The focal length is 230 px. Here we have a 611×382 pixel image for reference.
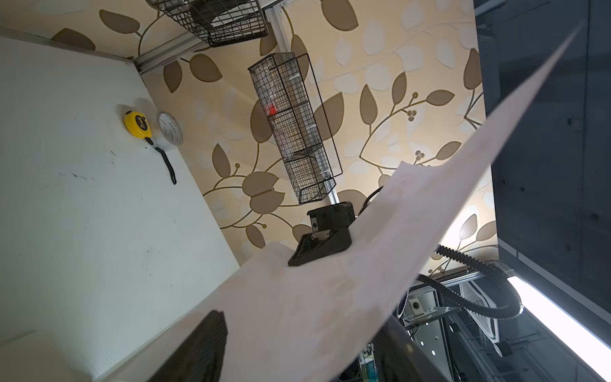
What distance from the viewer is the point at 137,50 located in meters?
0.616

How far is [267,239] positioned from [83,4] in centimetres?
72.5

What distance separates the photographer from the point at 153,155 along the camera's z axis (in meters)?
0.584

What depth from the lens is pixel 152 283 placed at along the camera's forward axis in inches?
18.28

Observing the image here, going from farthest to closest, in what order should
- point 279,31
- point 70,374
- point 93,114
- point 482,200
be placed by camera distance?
point 482,200 > point 279,31 > point 93,114 > point 70,374

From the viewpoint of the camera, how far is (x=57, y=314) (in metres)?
0.308

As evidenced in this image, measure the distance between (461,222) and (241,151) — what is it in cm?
82.6

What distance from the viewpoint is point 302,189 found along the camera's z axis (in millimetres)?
717

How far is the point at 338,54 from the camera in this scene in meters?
0.678

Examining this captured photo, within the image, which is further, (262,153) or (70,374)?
(262,153)

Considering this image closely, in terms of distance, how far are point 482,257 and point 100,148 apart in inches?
48.34

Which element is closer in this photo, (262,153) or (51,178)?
(51,178)

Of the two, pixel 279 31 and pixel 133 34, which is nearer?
pixel 133 34

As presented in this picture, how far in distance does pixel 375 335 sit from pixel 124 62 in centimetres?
80.1

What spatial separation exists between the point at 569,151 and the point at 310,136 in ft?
11.218

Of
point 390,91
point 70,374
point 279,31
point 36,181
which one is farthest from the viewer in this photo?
point 390,91

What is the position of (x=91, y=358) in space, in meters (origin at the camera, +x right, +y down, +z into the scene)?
(-0.319, 0.233, 0.327)

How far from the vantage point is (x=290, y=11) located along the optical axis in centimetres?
64.4

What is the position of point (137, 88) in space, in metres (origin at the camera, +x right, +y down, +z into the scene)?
(-0.456, -0.258, 0.607)

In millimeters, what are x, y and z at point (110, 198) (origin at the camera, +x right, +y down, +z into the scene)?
(-382, 15, 436)

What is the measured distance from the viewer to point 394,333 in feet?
0.257

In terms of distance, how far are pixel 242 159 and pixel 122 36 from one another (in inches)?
16.10

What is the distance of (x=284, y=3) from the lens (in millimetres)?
633
